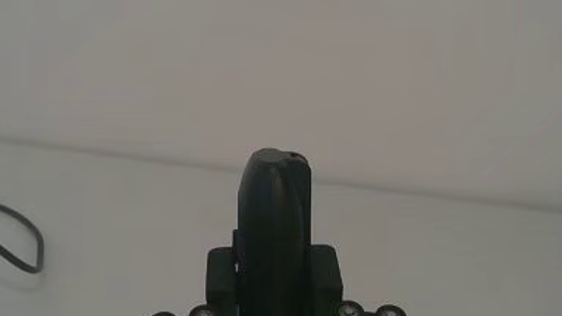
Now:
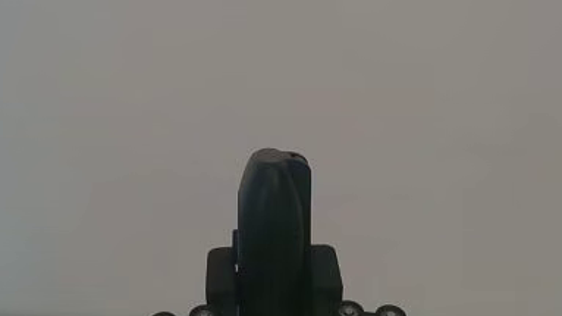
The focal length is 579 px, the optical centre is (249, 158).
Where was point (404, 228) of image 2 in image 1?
[237, 60]
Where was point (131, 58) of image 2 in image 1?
out of view
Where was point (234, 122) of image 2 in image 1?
out of view
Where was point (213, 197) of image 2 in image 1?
[61, 1]
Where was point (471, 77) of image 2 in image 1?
out of view
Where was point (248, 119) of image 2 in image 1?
out of view
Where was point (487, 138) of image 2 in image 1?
out of view
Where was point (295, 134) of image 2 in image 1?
out of view
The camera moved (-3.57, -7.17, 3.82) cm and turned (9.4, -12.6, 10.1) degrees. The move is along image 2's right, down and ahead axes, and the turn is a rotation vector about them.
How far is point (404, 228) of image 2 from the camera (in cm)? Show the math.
Match in image 1: (237, 60)
Lens distortion: small
With the camera's turn undone = (237, 60) rotated by (-9.4, 12.6, -10.1) degrees = (356, 147)
Disparity in y = 147 - 228 = -81 px
Pixels from centre = 147 - 158 = -11 px
Depth = (focal length * move down - pixels from centre * move ahead) / disparity = (579 * (-7.17) - (-11) * 3.82) / (-81) = (-4151.43 - (-42.02)) / (-81) = -4109.41 / (-81) = 50.7 cm
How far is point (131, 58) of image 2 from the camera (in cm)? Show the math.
Match in image 1: out of view, so can't triangulate
Depth: about 53.7 cm
